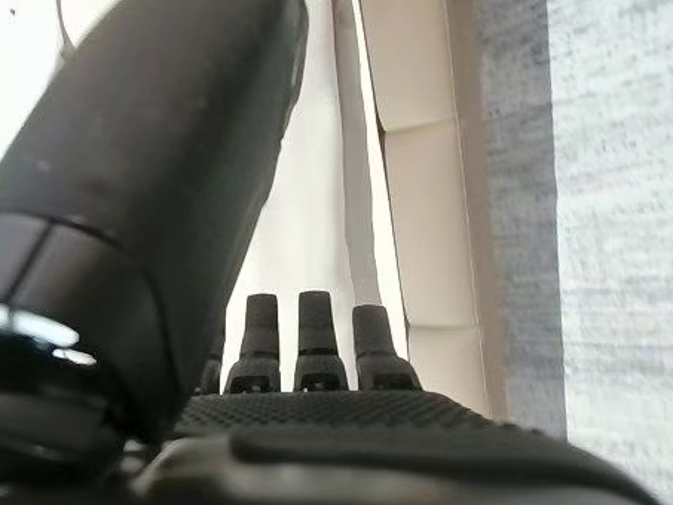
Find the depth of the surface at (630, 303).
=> 0.727 m
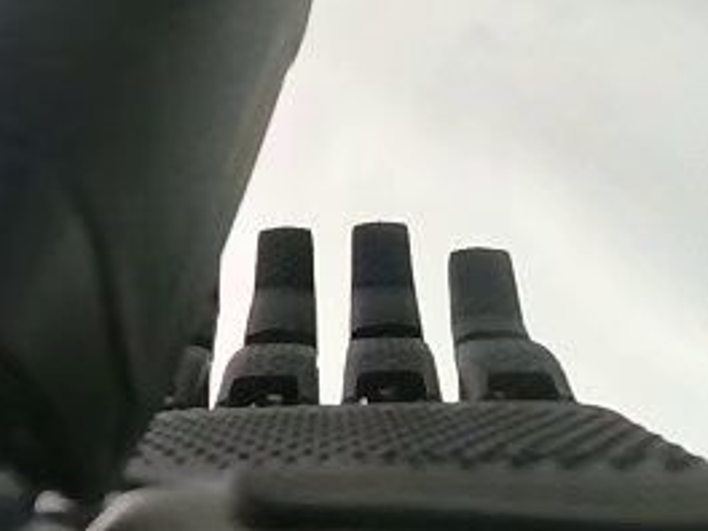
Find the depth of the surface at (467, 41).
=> 0.408 m
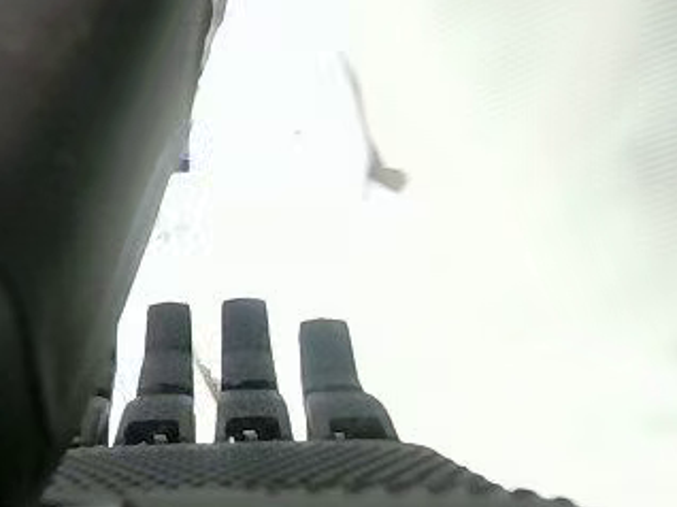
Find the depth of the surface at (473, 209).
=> 0.397 m
